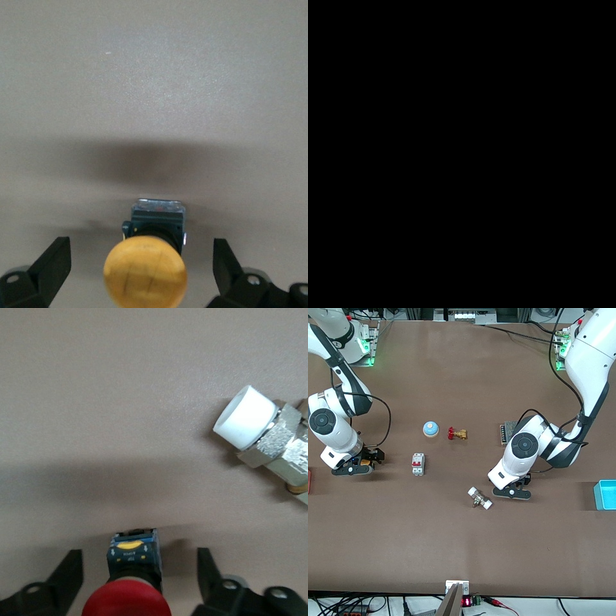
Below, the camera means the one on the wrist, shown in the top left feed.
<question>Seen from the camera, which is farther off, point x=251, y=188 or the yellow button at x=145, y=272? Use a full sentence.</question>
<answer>From the camera's viewpoint, the farther of point x=251, y=188 and the yellow button at x=145, y=272 is point x=251, y=188.</answer>
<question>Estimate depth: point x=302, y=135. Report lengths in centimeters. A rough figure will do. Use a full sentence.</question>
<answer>Looking through the camera, point x=302, y=135 is about 18 cm away.</answer>
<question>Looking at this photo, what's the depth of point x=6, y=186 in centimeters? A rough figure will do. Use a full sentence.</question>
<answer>Point x=6, y=186 appears at a camera distance of 19 cm.</answer>
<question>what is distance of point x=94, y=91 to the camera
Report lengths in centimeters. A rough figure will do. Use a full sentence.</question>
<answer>By my estimate, point x=94, y=91 is 18 cm from the camera.</answer>
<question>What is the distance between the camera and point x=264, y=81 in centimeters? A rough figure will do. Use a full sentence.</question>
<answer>The depth of point x=264, y=81 is 17 cm.</answer>
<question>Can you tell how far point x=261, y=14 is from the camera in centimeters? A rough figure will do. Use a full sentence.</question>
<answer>The distance from the camera to point x=261, y=14 comes out to 17 cm.</answer>
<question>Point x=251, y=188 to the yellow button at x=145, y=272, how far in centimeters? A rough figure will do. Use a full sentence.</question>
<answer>The straight-line distance between point x=251, y=188 and the yellow button at x=145, y=272 is 11 cm.</answer>
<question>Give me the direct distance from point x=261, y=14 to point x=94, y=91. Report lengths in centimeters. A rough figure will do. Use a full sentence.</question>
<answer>Point x=94, y=91 lies at a distance from point x=261, y=14 of about 13 cm.</answer>
